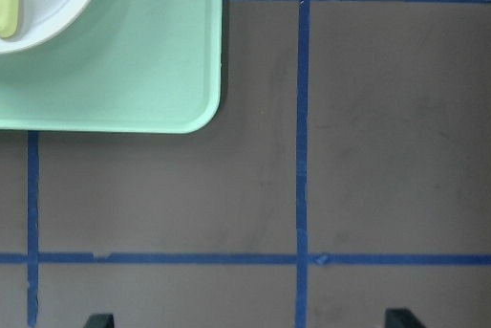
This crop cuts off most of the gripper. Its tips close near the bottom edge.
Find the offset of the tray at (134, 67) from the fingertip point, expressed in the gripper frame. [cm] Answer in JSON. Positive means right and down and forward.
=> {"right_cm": -8.5, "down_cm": -11.7, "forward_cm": 24.8}
